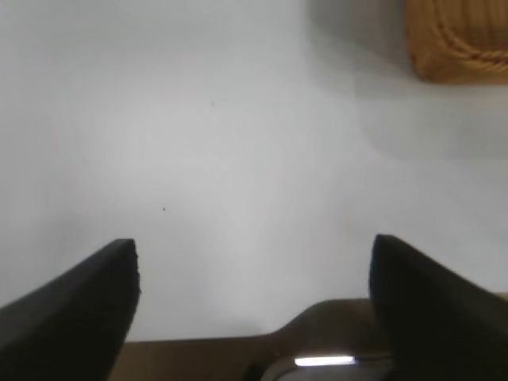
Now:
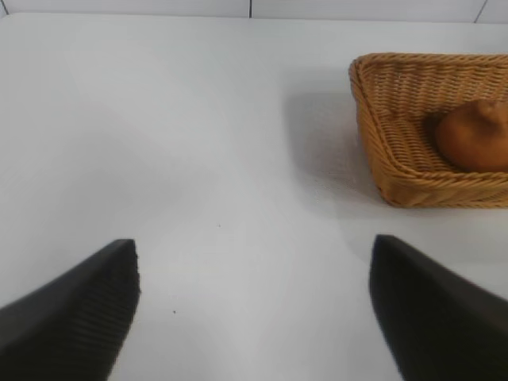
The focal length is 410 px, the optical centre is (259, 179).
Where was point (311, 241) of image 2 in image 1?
[323, 125]
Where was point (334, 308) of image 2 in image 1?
[342, 205]
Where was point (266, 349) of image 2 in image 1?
[265, 248]
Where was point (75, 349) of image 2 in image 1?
on the gripper
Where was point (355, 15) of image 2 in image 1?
out of view
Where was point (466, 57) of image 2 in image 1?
out of view
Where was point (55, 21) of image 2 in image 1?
out of view
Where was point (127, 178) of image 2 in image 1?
[96, 33]
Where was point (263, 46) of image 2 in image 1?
out of view
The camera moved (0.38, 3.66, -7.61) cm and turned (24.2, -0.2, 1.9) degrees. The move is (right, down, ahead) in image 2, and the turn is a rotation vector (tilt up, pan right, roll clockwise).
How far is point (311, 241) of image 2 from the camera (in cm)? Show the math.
Match in image 1: (323, 125)
Lens distortion: small
With the camera's turn undone = (323, 125) rotated by (-24.2, 0.2, -1.9) degrees = (328, 300)
Shift in y = 300 - 241 = 59 px
Pixels from centre = 300 - 179 = 121 px
Depth = (focal length * move down - pixels from centre * move ahead) / shift = (410 * 3.66 - 121 * (-7.61)) / 59 = (1500.6 - (-920.81)) / 59 = 2421.41 / 59 = 41.0 cm
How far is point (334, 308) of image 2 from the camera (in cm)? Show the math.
Match in image 1: (342, 205)
Lens distortion: small
With the camera's turn undone = (342, 205) rotated by (-24.2, 0.2, -1.9) degrees = (358, 392)
Shift in y = 392 - 308 = 84 px
Pixels from centre = 392 - 179 = 213 px
Depth = (focal length * move down - pixels from centre * move ahead) / shift = (410 * 3.66 - 213 * (-7.61)) / 84 = (1500.6 - (-1620.93)) / 84 = 3121.53 / 84 = 37.2 cm
